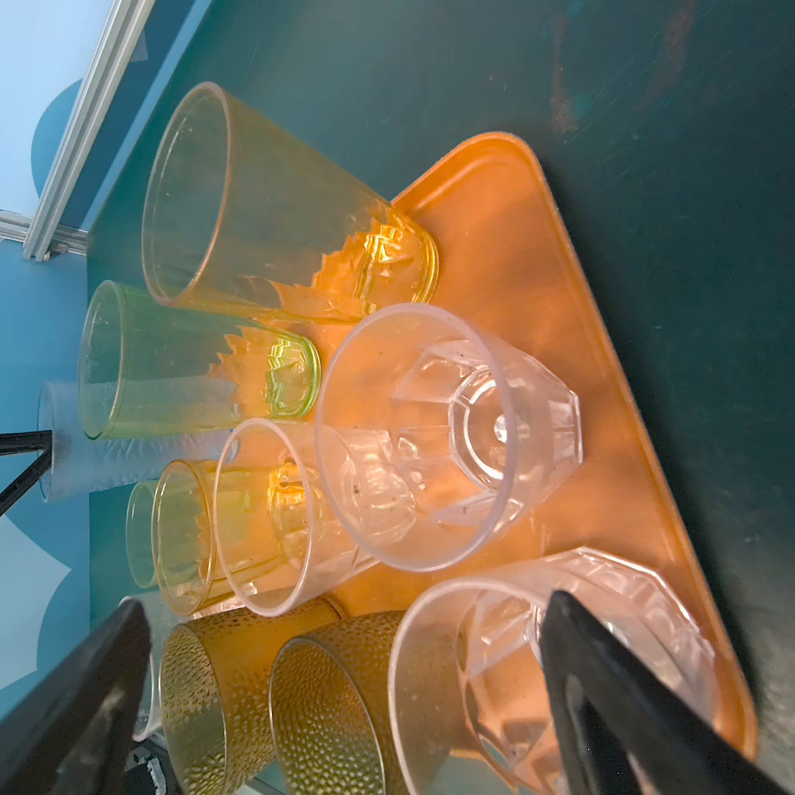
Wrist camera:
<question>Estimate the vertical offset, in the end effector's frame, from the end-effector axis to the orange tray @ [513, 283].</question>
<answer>That's 21mm up, gripper frame.</answer>
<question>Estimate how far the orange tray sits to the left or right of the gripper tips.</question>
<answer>About 92mm to the right.</answer>
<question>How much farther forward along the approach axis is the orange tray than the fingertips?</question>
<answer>Close to 154mm.</answer>
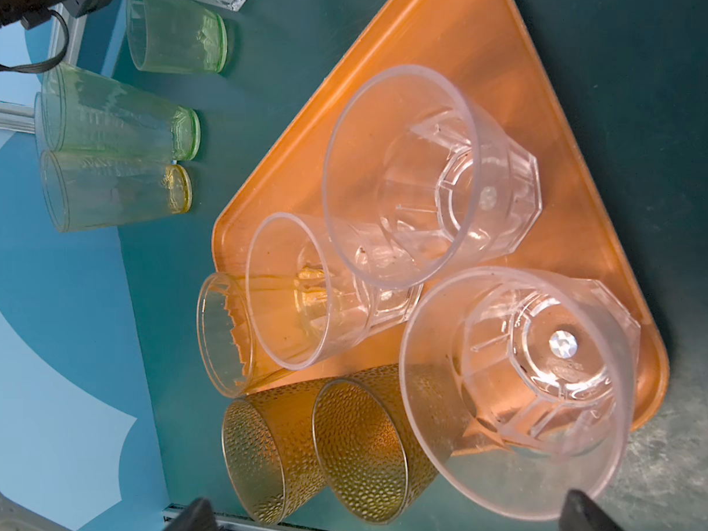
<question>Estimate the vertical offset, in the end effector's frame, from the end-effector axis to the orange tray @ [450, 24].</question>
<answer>That's 116mm up, gripper frame.</answer>
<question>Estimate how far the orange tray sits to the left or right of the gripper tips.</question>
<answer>About 48mm to the right.</answer>
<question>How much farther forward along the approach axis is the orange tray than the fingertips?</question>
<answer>Close to 220mm.</answer>
